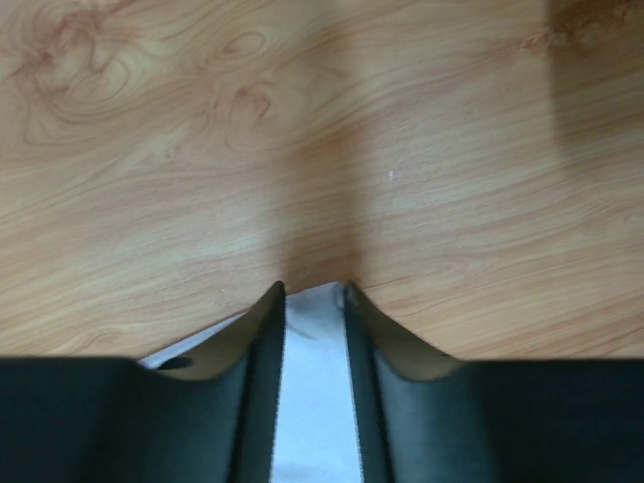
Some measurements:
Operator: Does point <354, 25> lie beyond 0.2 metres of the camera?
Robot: no
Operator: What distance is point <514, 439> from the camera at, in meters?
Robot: 0.030
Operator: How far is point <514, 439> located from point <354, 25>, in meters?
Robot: 0.119
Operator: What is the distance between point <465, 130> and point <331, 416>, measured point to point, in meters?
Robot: 0.138
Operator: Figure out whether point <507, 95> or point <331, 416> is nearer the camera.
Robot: point <507, 95>
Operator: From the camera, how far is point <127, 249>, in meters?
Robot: 0.150
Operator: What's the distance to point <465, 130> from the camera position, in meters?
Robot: 0.129
